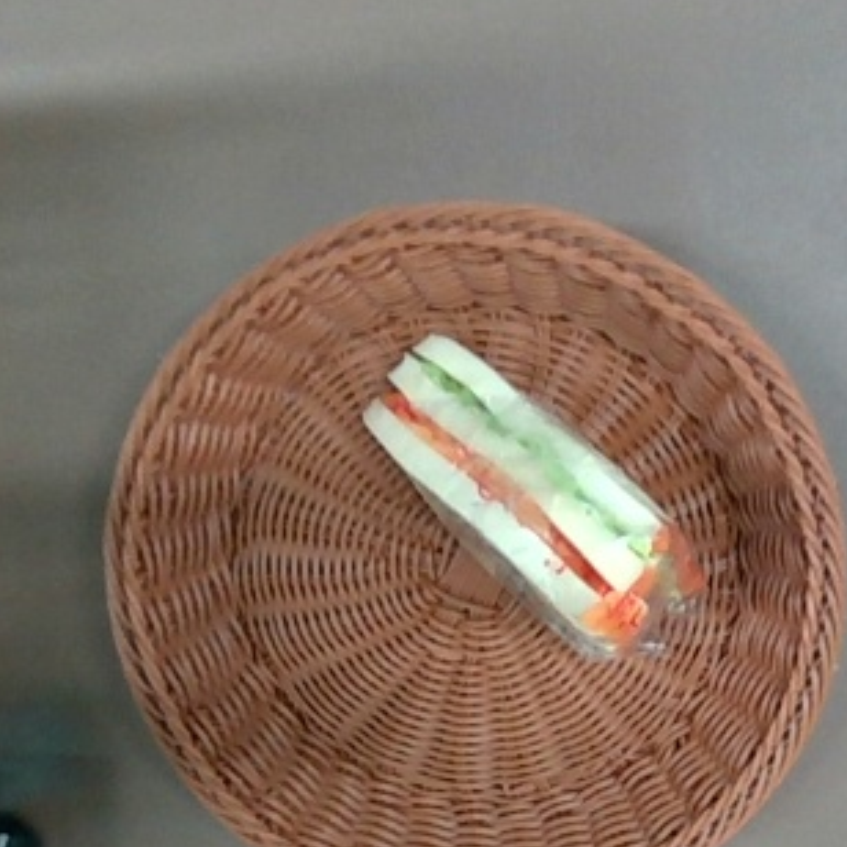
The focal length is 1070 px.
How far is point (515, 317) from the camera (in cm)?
43.9
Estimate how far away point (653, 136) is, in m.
0.435
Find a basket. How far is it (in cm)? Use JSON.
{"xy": [369, 710], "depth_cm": 47.6}
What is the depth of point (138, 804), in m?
0.504
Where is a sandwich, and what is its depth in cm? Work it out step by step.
Location: (565, 521)
Edge pixels: (481, 549), (582, 441)
Size in pixels = sqrt((582 - 481)^2 + (549 - 441)^2) = 148 px
Physical size ≈ 5.1 cm
Distance from the camera = focal length * physical size / size in pixels = 1070 * 5.1 / 148 = 36.9 cm
